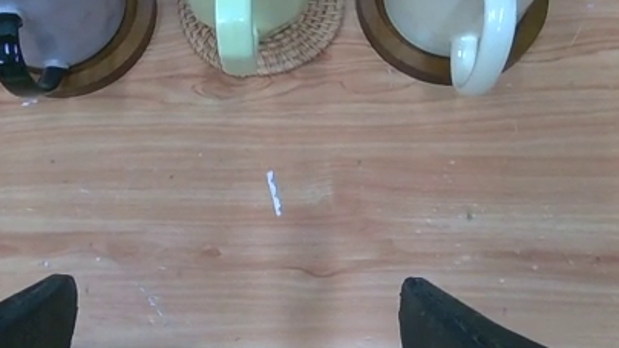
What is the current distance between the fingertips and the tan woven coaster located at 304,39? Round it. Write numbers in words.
Twenty-three centimetres.
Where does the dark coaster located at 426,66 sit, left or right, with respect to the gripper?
Right.
